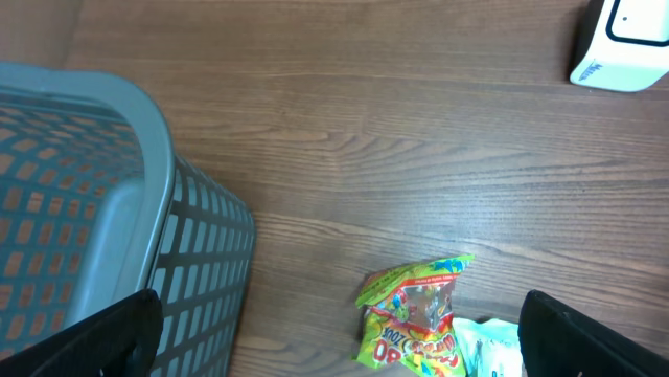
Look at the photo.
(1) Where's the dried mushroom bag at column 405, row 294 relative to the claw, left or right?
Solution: Right
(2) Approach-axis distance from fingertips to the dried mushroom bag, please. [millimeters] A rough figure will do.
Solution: About 222 mm
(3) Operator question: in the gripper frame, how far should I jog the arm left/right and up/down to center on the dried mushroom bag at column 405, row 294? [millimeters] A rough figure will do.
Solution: Right 78 mm / down 204 mm
